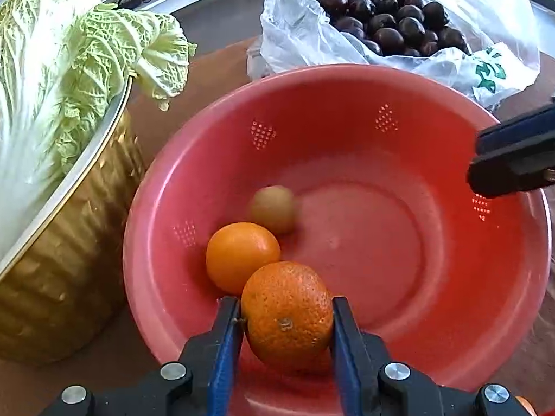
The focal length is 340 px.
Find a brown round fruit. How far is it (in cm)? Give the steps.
Pixel: (274, 204)
Endpoints: (253, 195), (297, 221)
Span in the image = sqrt((297 - 253)^2 + (221 - 195)^2) = 51 px
Physical span ≈ 2.8 cm
Distance = focal length * physical span / span in the image = 340 * 2.8 / 51 = 18.7 cm
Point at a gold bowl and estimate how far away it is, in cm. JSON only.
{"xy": [54, 290], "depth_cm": 13.1}
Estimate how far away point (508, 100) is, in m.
0.226
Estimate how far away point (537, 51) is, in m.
0.229
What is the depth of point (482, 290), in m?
0.123
